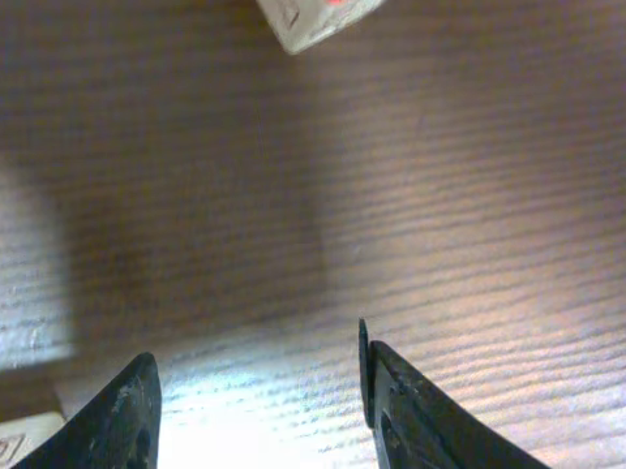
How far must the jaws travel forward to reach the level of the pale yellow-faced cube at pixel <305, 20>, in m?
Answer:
0.036 m
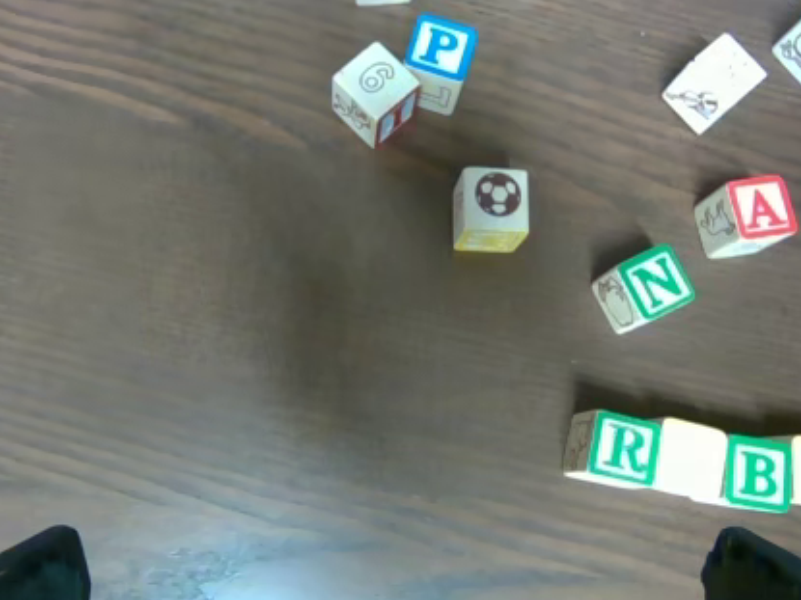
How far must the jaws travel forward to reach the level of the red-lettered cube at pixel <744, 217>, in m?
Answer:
0.219 m
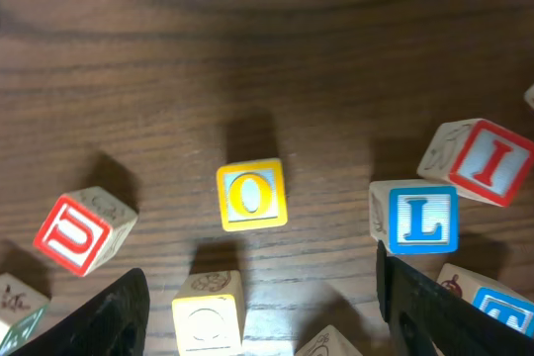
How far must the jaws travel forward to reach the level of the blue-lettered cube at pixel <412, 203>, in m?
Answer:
0.052 m
